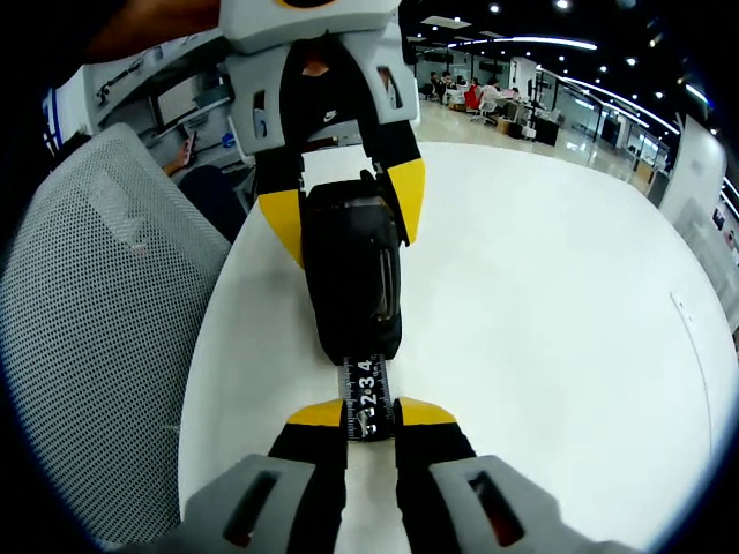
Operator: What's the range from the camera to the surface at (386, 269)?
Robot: Depth: 11.0 centimeters.
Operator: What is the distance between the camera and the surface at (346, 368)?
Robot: The camera is 12.9 centimeters from the surface at (346, 368).
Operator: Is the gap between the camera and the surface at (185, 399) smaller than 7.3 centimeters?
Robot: No
